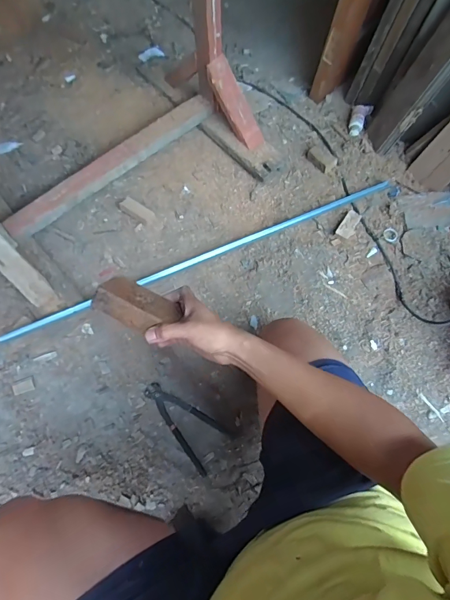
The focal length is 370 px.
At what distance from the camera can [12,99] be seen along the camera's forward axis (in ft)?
3.695

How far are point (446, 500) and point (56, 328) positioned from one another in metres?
0.830

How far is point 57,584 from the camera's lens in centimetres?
46.7

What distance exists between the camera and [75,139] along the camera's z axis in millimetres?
1064

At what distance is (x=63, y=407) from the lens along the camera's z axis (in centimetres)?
85.3

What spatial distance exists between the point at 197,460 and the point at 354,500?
0.405 metres

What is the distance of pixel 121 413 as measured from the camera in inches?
33.23

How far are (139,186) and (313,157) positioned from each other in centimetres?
50.7

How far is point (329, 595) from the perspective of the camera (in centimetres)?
33.0

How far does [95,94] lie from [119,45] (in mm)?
211

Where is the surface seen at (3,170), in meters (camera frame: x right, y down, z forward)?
(-0.635, -0.376, 1.058)

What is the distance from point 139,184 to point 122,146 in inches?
4.34

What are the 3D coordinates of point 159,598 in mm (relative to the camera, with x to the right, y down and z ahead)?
(-78, 355, 470)

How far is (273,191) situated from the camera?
101.6cm

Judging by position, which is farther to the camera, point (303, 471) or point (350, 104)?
point (350, 104)

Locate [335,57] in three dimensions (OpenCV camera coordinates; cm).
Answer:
(32.4, -70.8, 101.3)

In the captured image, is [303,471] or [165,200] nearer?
[303,471]

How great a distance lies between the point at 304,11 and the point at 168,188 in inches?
35.22

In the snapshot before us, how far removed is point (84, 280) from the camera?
927mm

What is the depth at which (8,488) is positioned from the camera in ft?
2.642

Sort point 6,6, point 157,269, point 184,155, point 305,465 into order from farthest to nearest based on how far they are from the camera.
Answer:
point 6,6 → point 184,155 → point 157,269 → point 305,465

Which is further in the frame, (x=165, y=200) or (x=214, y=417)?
(x=165, y=200)

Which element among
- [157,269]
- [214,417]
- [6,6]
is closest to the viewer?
[214,417]
